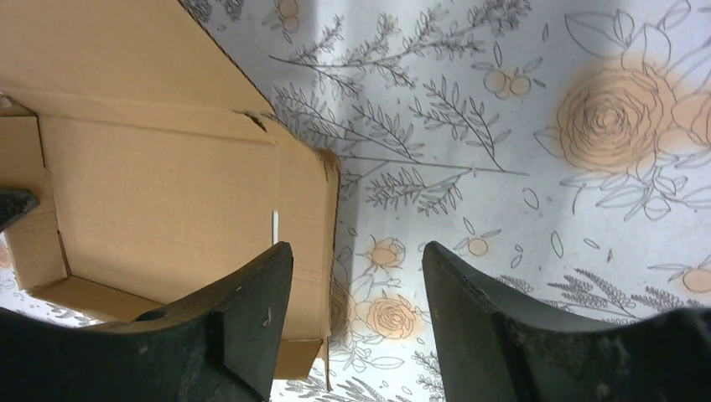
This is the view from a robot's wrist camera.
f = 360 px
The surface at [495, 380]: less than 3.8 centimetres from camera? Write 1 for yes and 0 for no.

0

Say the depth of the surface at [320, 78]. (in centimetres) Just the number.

18.1

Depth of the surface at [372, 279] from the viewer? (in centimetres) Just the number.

20.1

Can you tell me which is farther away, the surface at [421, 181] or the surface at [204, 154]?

surface at [204, 154]

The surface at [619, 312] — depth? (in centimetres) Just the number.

16.4

